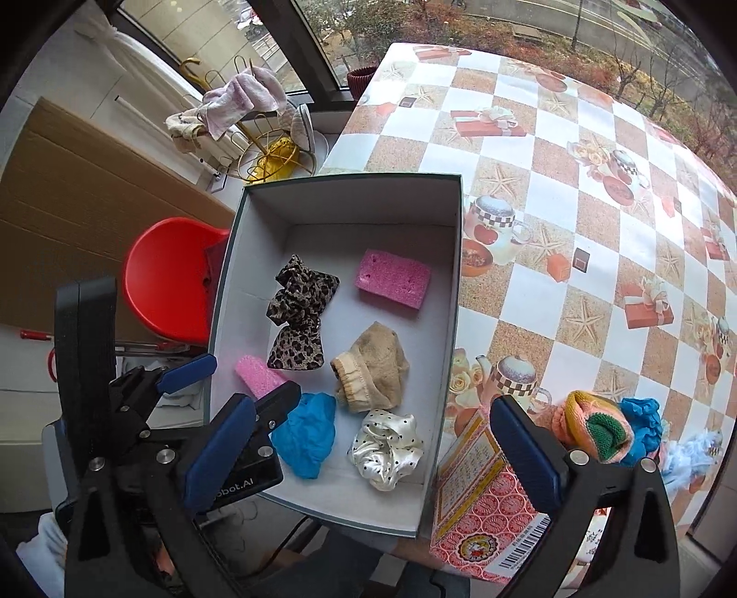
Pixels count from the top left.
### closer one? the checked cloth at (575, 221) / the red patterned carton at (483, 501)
The red patterned carton is closest.

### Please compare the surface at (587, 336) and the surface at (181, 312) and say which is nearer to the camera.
That would be the surface at (587, 336).

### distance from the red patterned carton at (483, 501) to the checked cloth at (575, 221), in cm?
Around 29.8 centimeters.

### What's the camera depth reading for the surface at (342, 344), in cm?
Estimated at 29.4 centimeters.

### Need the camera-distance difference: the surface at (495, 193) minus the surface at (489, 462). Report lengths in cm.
My estimate is 13.9 centimeters.

